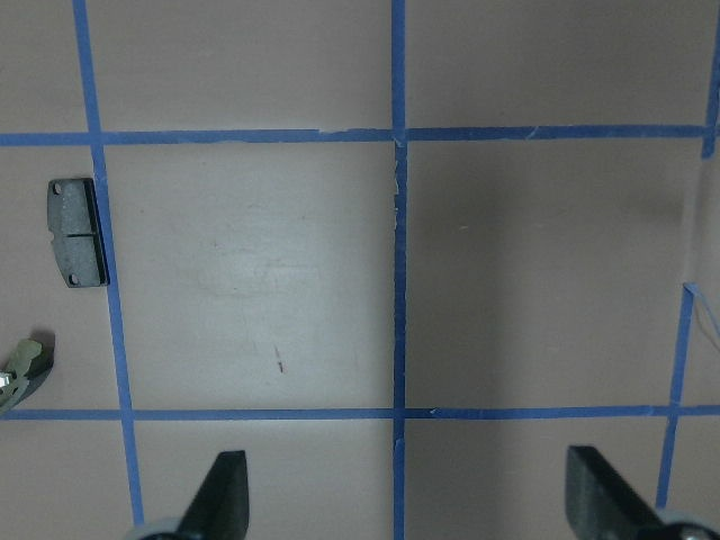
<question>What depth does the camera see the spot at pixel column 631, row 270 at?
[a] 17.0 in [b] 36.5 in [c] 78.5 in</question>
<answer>a</answer>
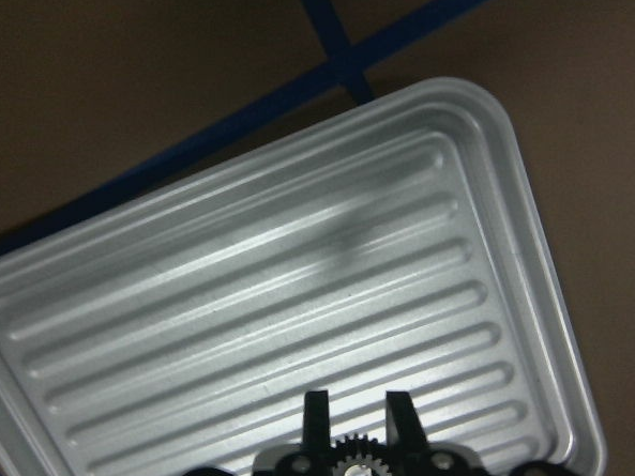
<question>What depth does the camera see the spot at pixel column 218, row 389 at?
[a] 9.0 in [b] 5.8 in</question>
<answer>a</answer>
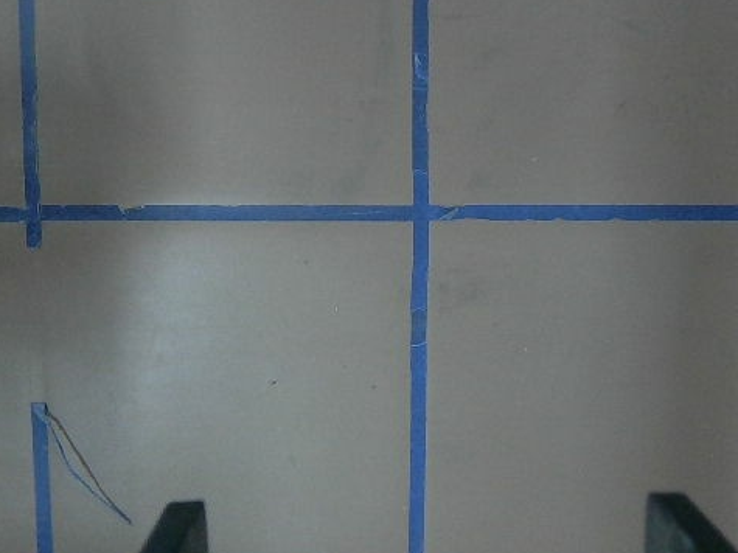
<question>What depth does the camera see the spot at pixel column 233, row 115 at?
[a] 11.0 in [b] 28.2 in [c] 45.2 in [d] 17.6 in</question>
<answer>d</answer>
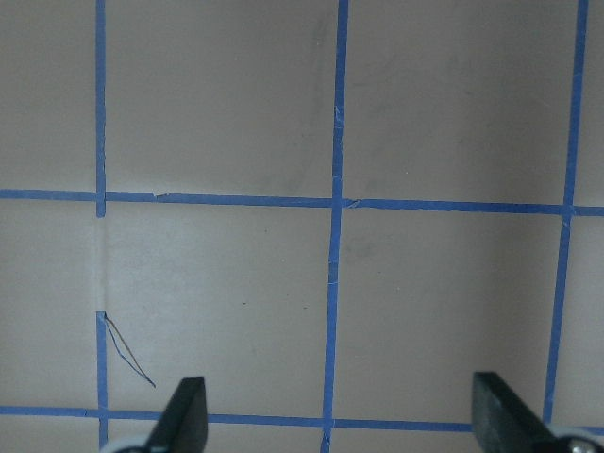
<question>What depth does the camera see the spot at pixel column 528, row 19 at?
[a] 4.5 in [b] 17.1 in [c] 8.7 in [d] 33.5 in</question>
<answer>b</answer>
